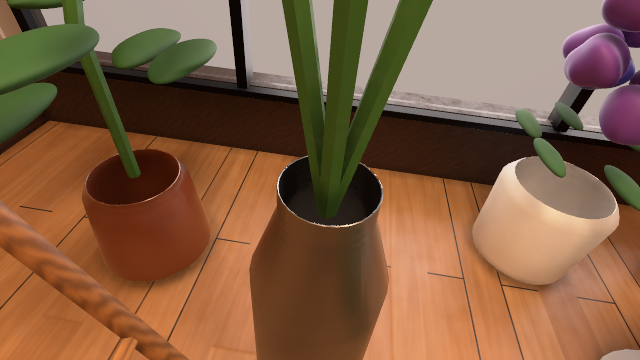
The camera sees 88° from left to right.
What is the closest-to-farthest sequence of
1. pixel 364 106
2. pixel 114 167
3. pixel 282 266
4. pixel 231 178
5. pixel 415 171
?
pixel 364 106
pixel 282 266
pixel 114 167
pixel 231 178
pixel 415 171

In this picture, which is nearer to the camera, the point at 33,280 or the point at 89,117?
the point at 33,280

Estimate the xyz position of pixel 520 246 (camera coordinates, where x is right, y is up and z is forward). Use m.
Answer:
(0.658, -0.218, 1.092)

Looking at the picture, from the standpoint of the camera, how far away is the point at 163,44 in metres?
0.949

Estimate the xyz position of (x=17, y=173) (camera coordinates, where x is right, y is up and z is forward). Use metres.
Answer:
(-1.283, 0.028, 1.412)

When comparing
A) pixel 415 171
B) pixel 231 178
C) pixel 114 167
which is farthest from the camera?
pixel 415 171

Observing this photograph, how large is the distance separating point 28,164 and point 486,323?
6.319 ft

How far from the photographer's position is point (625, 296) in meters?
1.181

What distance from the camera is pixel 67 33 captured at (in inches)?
23.01

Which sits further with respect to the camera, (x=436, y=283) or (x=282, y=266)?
(x=436, y=283)

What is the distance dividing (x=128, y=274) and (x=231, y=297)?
0.328 metres

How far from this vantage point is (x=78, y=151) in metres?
1.547

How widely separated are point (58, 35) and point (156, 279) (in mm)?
760

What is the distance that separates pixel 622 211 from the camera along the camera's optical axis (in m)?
1.514

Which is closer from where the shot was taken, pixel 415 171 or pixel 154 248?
pixel 154 248

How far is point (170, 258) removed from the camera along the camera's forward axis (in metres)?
1.052

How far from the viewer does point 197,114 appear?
155.4 centimetres

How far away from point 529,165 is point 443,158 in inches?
13.85

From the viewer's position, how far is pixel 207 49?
3.066ft

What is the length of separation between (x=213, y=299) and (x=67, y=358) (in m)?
0.395

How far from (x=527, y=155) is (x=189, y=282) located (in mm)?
1449

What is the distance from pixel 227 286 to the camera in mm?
1097

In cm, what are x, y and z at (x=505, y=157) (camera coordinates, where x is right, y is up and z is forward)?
(82.0, 9.9, 147.1)
